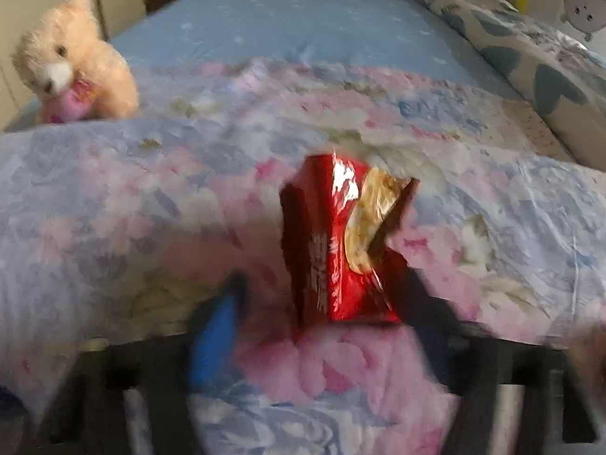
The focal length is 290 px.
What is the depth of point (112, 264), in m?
0.132
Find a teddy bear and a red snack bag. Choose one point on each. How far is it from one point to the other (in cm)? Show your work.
Teddy bear: pixel (92, 88), depth ≈ 24.9 cm
Red snack bag: pixel (342, 207), depth ≈ 9.6 cm
Difference in the image plane ≈ 31.5 cm
Depth difference = 24.9 - 9.6 = 15.3 cm
Straight-line distance = sqrt(difference in the image plane^2 + depth difference^2) = sqrt(31.5^2 + 15.3^2) = 35.0 cm
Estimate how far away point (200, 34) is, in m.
0.596
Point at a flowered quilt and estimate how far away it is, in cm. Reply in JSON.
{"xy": [95, 228], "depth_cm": 14.5}
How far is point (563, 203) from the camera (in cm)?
18.4
